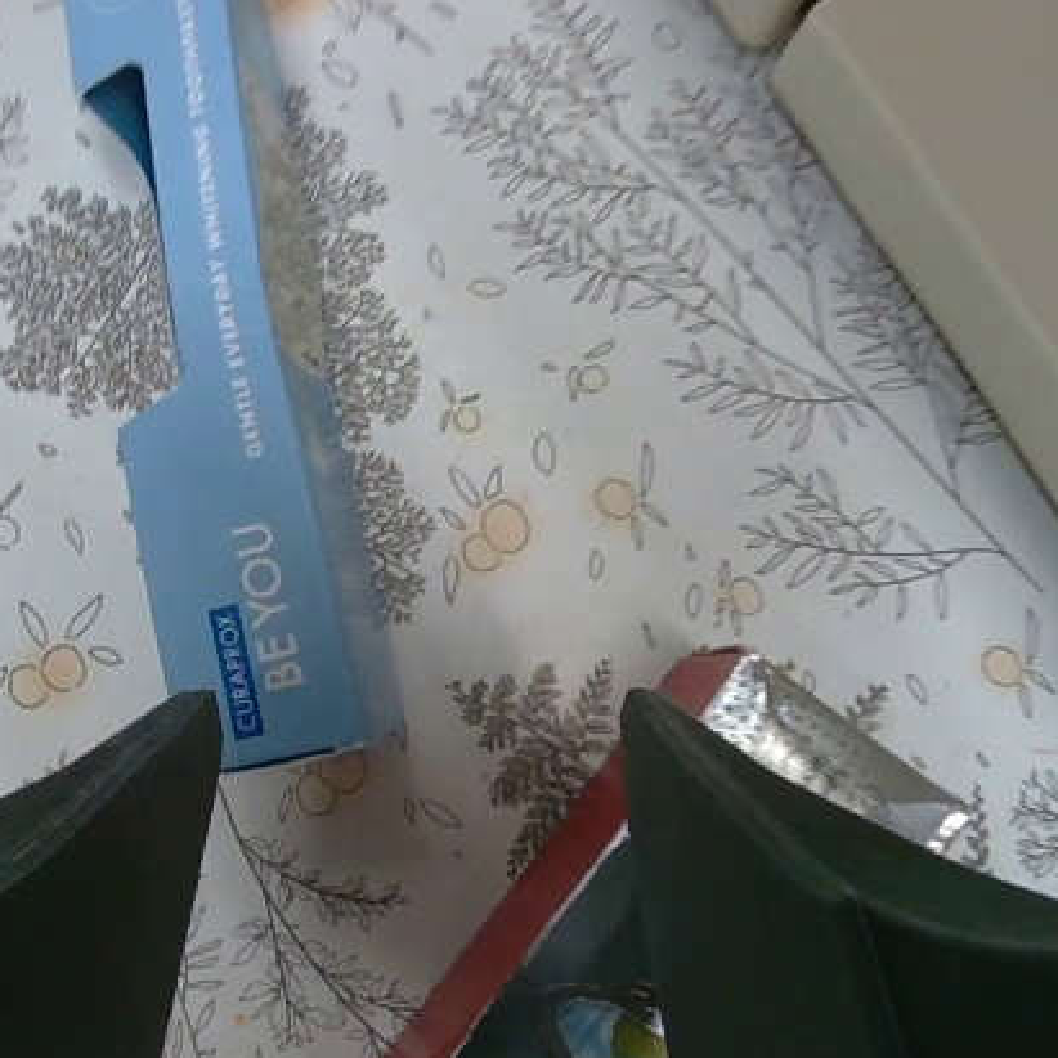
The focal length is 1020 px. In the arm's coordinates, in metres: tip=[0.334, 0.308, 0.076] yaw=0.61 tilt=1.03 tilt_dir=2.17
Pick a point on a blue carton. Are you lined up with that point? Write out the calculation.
Blue carton: pixel (232, 462)
Going straight down, the gripper lands at: (415, 722)
Error right in the picture ≈ -0.031 m
Error up in the picture ≈ 0.043 m
Picture right, in the arm's axes = (cos(yaw), sin(yaw)) = (cos(0.61), sin(0.61)) = (0.820, 0.573)
Picture up, in the arm's axes = (-sin(yaw), cos(yaw)) = (-0.573, 0.820)
Move = error right · picture right + error up · picture up = -0.031 · (0.820, 0.573) + 0.043 · (-0.573, 0.820) = (-0.050, 0.017) m
Target = tip + move = (0.334, 0.308) + (-0.050, 0.017) = (0.284, 0.325) m
Length of the move = √((-0.050)² + 0.017²) = 0.053 m
Lined up (within 0.02 m)? 0.053 ≥ 0.02, so no
